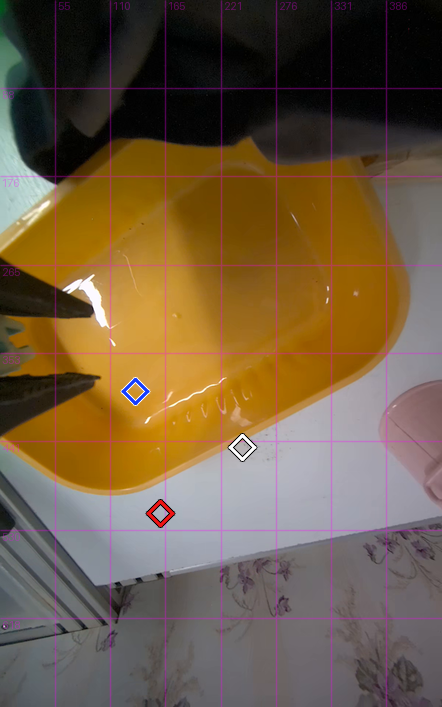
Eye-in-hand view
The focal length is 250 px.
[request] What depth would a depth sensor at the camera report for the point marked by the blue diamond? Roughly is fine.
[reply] Roughly 22 cm from the viewpoint.
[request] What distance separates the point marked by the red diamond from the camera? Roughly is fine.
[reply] It's 28 cm away.
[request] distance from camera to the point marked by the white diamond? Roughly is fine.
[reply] 25 cm or so.
